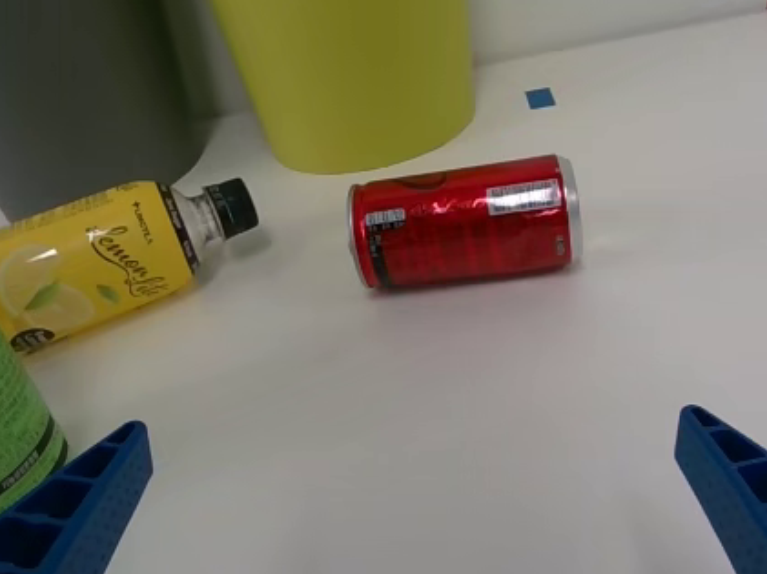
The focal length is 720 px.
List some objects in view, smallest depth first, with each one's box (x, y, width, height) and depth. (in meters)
1. red soda can: [348, 155, 233, 133]; 0.320 m
2. blue tape piece: [525, 87, 31, 22]; 0.537 m

